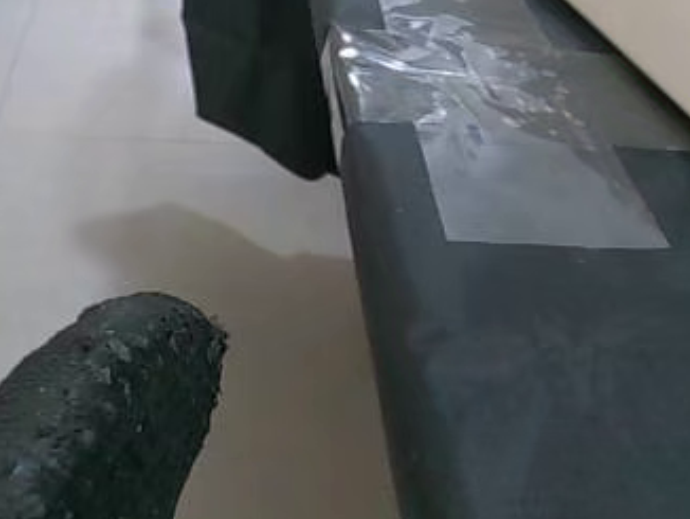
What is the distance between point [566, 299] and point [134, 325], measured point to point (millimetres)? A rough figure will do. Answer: About 121 mm.
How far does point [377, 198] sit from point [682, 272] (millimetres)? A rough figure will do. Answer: About 77 mm.
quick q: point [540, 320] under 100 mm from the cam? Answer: No.
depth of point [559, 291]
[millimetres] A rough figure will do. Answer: About 189 mm.
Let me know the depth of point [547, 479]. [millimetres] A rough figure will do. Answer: About 150 mm.
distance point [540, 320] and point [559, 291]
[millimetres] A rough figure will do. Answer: About 12 mm.
